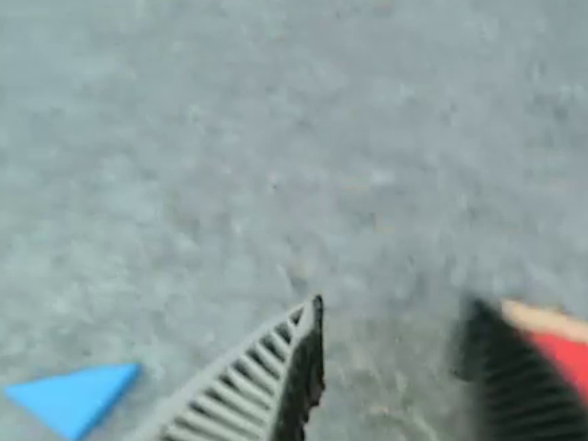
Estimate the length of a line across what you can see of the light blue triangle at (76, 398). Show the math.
Real size ≈ 2.3 cm
Edge pixels: (71, 372), (85, 435)
Size in pixels = √((85 − 71)² + (435 − 372)²) = 65 px
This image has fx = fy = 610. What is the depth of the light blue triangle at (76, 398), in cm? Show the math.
Distance from the camera = focal length × real size ÷ size in pixels = 610 × 2.3 ÷ 65 = 21.6 cm
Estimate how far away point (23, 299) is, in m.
0.232
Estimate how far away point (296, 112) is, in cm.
26.0
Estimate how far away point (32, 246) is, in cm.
24.3
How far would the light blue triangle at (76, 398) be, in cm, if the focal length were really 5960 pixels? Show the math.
Distance from the camera = focal length × real size ÷ size in pixels = 5960 × 2.3 ÷ 65 = 210.9 cm
